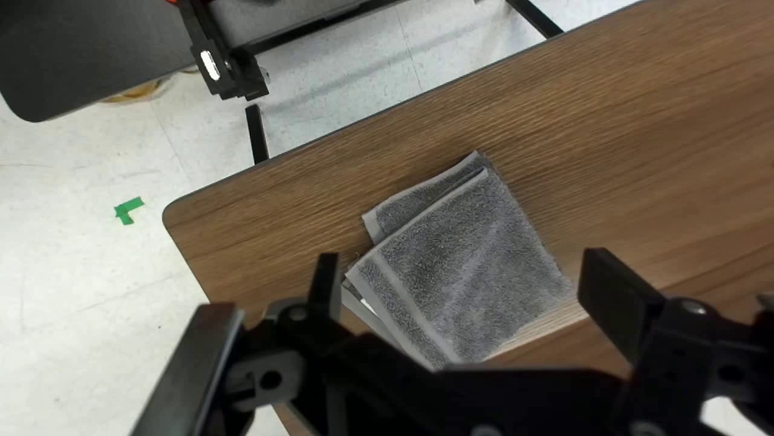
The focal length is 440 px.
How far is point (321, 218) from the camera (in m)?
0.420
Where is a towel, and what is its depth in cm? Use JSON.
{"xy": [458, 277], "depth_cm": 43.9}
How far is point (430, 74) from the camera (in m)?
1.105
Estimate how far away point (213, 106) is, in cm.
106.3
